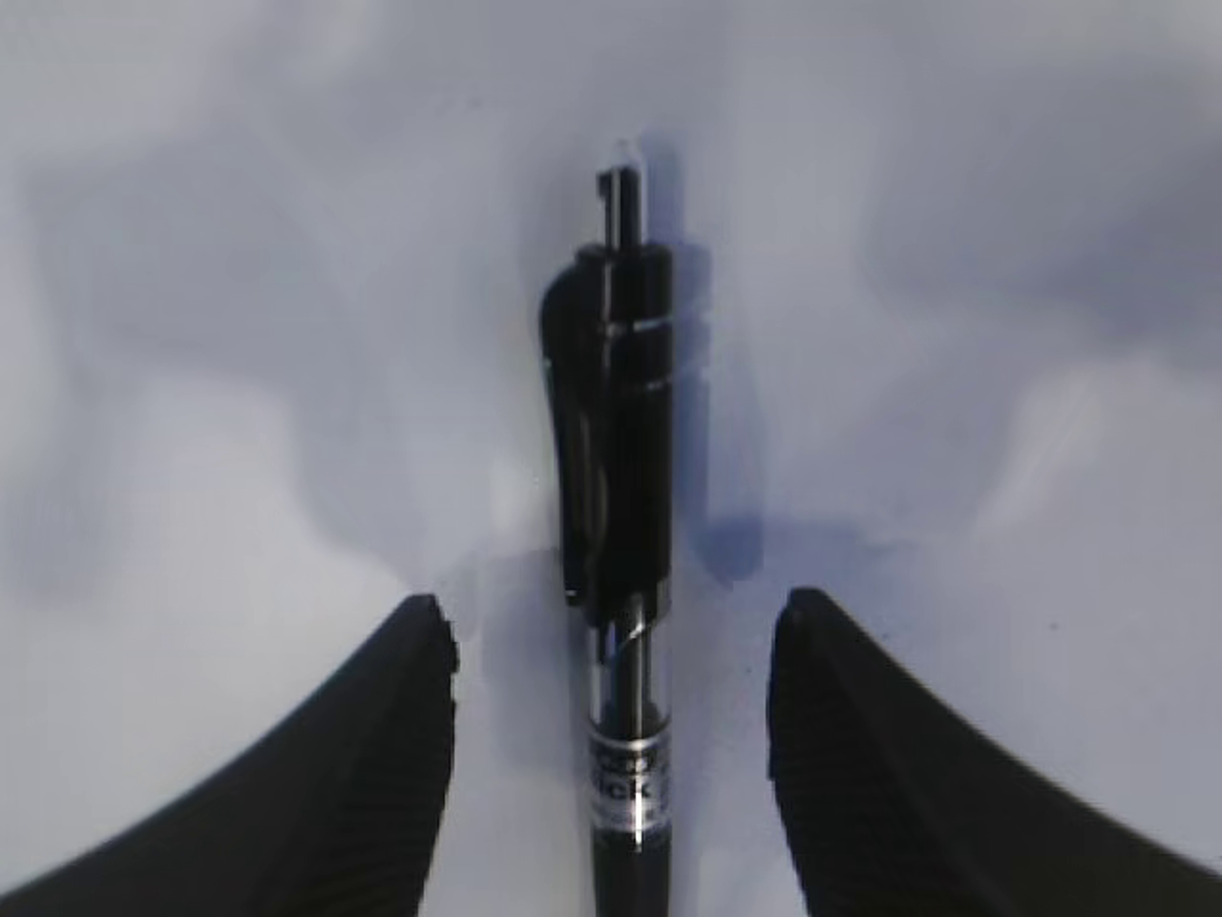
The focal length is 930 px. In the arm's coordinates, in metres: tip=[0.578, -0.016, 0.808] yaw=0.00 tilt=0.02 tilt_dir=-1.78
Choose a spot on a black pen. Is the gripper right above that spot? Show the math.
Black pen: pixel (621, 574)
Where the gripper would land: (605, 618)
Offset right in the image ≈ 0.002 m
Offset up in the image ≈ 0.006 m
Image right, in the arm's axes = (cos(yaw), sin(yaw)) = (cos(0.00), sin(0.00)) = (1.000, 0.000)
Image up, in the arm's axes = (-sin(yaw), cos(yaw)) = (0.000, 1.000)
Move = offset right × image right + offset up × image up = 0.002 × (1.000, 0.000) + 0.006 × (0.000, 1.000) = (0.002, 0.006) m
Goal = tip + move = (0.578, -0.016) + (0.002, 0.006) = (0.580, -0.010) m
Length of the move = √(0.002² + 0.006²) = 0.006 m
Lined up (within 0.02 m)? 0.006 < 0.02, so yes
